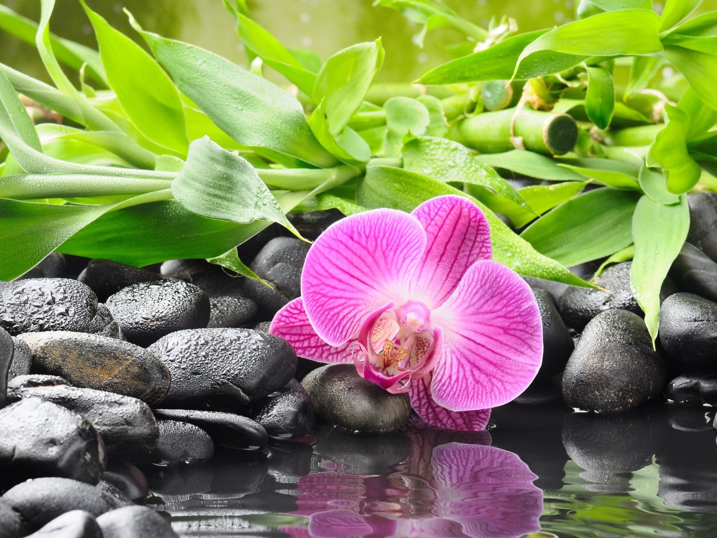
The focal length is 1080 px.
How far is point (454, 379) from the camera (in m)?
0.368
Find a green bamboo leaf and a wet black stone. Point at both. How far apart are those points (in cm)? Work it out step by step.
Green bamboo leaf: at (429, 188), depth ≈ 42.6 cm
Wet black stone: at (100, 364), depth ≈ 33.6 cm
Gap across the image ≈ 12.3 cm
Depth gap = 42.6 − 33.6 = 9.0 cm
Total distance = √(gap across the image² + depth gap²) = √(12.3² + 9.0²) = 15.2 cm
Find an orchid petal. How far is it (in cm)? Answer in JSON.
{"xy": [486, 340], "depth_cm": 36.4}
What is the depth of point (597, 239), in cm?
45.8
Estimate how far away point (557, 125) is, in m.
0.484
